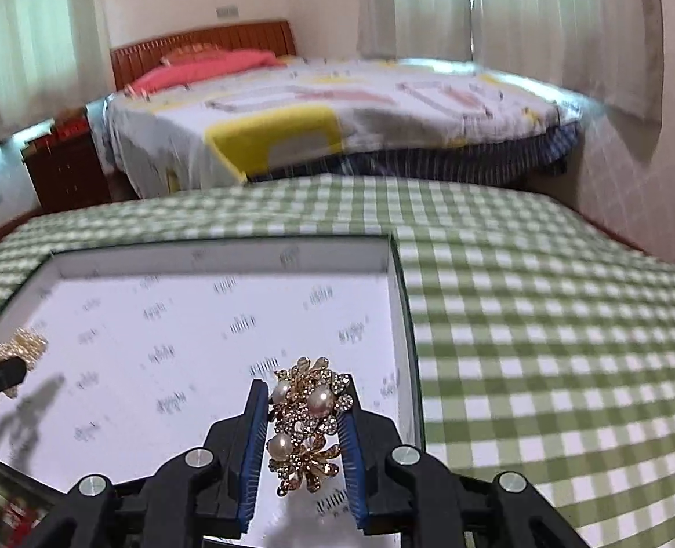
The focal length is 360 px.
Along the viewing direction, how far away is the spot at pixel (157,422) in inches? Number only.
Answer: 6.7
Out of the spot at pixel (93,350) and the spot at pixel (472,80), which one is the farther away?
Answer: spot at pixel (472,80)
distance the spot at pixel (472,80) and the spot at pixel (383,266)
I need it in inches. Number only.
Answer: 49.8
